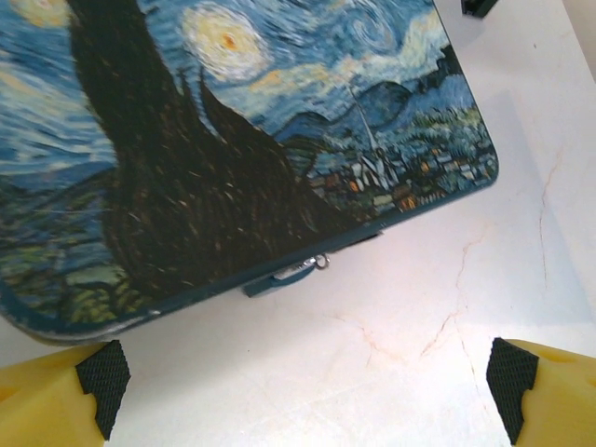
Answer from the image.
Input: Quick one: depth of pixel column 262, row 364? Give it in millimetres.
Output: ~157 mm.
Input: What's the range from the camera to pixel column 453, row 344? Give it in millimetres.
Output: ~221 mm.
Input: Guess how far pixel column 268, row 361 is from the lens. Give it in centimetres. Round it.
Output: ~16 cm.
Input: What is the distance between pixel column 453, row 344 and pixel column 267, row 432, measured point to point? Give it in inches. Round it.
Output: ~5 in.
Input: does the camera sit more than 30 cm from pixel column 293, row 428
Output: No.
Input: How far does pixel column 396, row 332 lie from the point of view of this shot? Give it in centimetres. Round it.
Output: ~20 cm.
